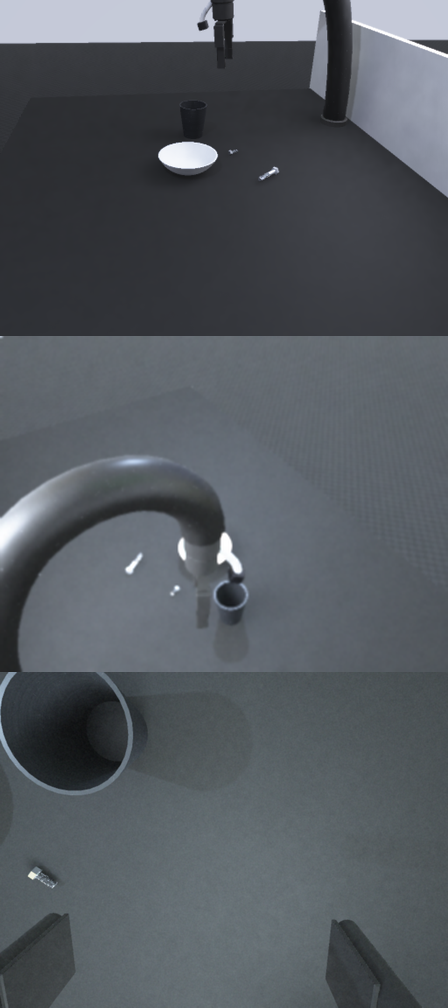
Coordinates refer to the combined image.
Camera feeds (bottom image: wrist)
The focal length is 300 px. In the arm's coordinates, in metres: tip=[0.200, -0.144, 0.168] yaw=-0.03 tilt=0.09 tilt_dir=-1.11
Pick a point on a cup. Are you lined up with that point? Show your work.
Cup: at (69, 729)
Spot straight below the gripper: (210, 811)
Offset right in the picture ~ -0.118 m
Offset up in the picture ~ 0.076 m
Picture right, in the arm's axes = (cos(yaw), sin(yaw)) = (cos(-0.03), sin(-0.03)) = (1.000, -0.030)
Picture up, in the arm's axes = (-sin(yaw), cos(yaw)) = (0.030, 1.000)
Move = offset right * picture right + offset up * picture up = -0.118 * (1.000, -0.030) + 0.076 * (0.030, 1.000) = (-0.116, 0.080) m
Goal = tip + move = (0.200, -0.144) + (-0.116, 0.080) = (0.084, -0.064) m
Distance to move = sqrt((-0.116)**2 + 0.080**2) = 0.141 m
Lined up (within 0.02 m)? 0.141 >= 0.02, so no
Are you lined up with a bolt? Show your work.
Bolt: at (41, 876)
Spot straight below the gripper: (210, 811)
Offset right in the picture ~ -0.179 m
Offset up in the picture ~ -0.069 m
Picture right, in the arm's axes = (cos(yaw), sin(yaw)) = (cos(-0.03), sin(-0.03)) = (1.000, -0.030)
Picture up, in the arm's axes = (-sin(yaw), cos(yaw)) = (0.030, 1.000)
Move = offset right * picture right + offset up * picture up = -0.179 * (1.000, -0.030) + (-0.069) * (0.030, 1.000) = (-0.181, -0.064) m
Goal = tip + move = (0.200, -0.144) + (-0.181, -0.064) = (0.019, -0.208) m
Distance to move = sqrt((-0.181)**2 + (-0.064)**2) = 0.192 m
Lined up (within 0.02 m)? 0.192 >= 0.02, so no
